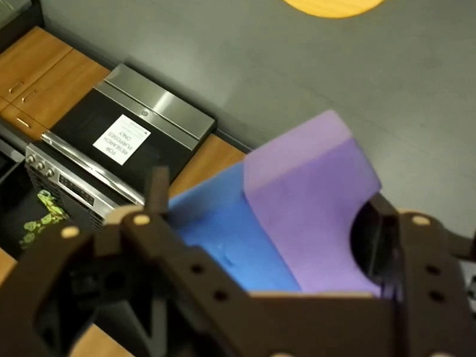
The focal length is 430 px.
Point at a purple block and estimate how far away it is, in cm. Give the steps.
Location: (312, 181)
Opposite edges: (275, 246), (380, 185)
Size in pixels = sqrt((380 - 275)**2 + (246 - 185)**2) = 121 px
True size ~ 3.7 cm
Distance = focal length * true size / size in pixels = 430 * 3.7 / 121 = 13.1 cm
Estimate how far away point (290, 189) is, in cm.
13.4
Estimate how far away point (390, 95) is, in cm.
174.0
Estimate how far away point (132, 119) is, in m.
2.606
